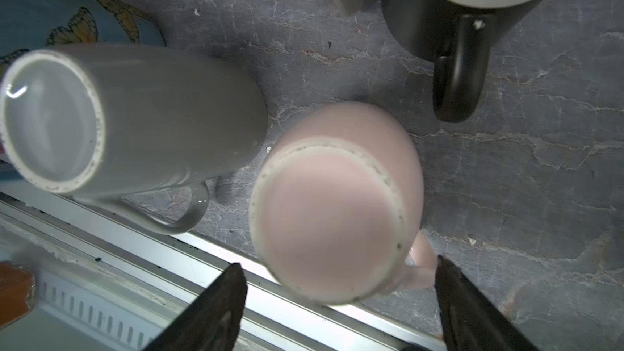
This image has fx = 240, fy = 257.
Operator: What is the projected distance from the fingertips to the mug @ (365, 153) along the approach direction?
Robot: 0.008m
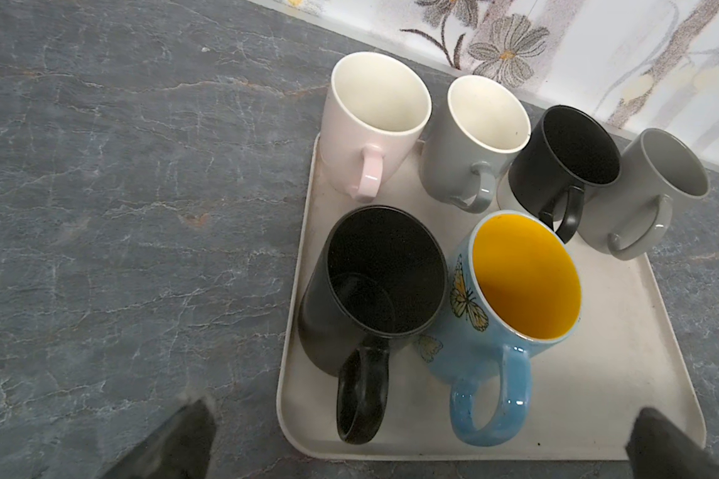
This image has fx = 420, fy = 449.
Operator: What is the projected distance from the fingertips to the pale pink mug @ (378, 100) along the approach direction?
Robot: 0.292m
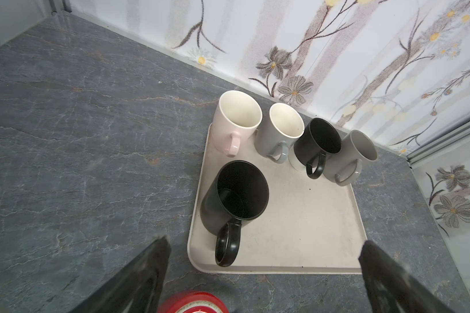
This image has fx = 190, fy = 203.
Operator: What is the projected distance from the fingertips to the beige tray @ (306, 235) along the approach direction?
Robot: 0.189m
